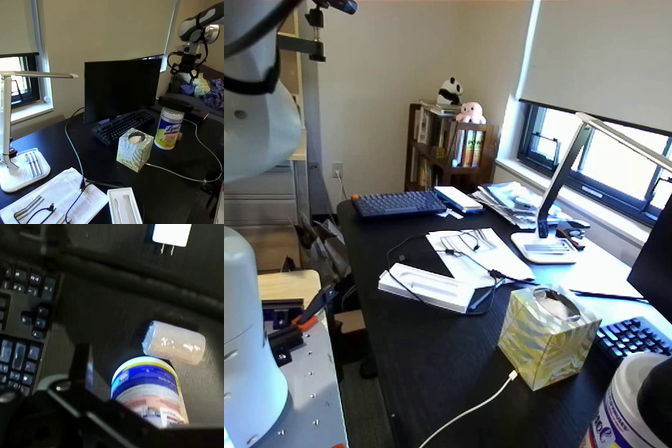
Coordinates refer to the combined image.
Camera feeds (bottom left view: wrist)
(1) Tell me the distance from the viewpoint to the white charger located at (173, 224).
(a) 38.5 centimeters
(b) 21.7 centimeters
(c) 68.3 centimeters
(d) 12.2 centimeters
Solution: a
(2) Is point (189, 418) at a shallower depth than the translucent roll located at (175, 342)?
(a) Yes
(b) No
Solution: b
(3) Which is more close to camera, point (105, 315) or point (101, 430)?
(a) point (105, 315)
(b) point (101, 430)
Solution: b
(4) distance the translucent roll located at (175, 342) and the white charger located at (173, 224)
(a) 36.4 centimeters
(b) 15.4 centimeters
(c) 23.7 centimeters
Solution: b
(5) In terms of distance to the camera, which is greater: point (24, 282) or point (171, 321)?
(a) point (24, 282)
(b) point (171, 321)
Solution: b
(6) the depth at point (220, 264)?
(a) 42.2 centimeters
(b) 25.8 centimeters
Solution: a
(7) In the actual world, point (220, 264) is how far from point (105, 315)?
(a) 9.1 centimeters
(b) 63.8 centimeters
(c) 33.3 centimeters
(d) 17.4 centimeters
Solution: d
